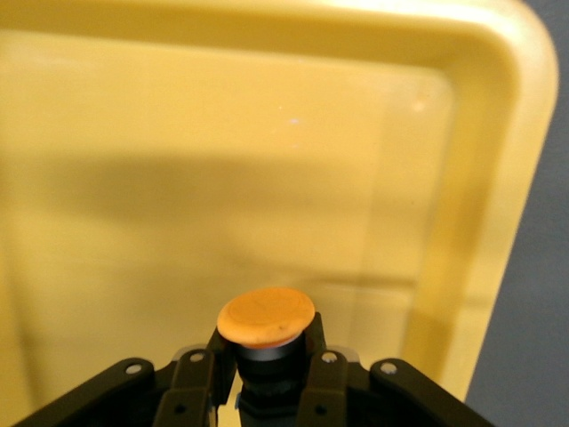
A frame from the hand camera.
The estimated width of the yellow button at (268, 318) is 3.7 cm.
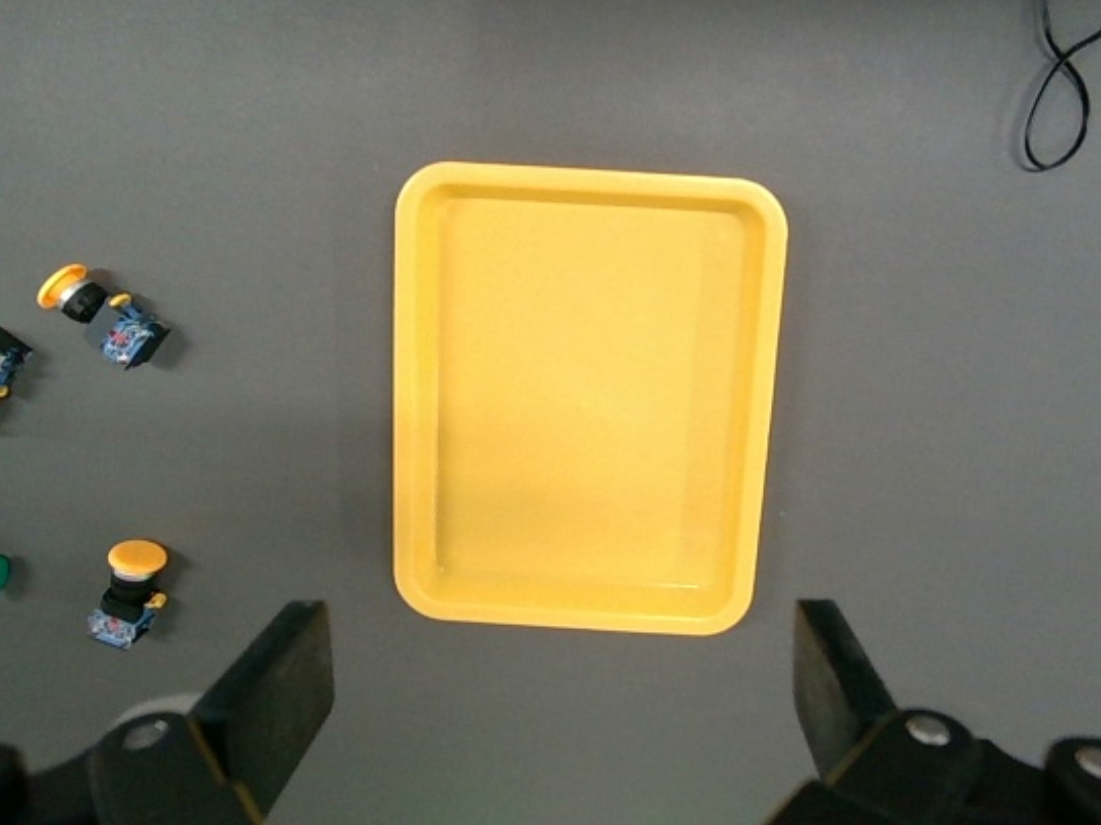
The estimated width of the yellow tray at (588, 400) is 26.6 cm.
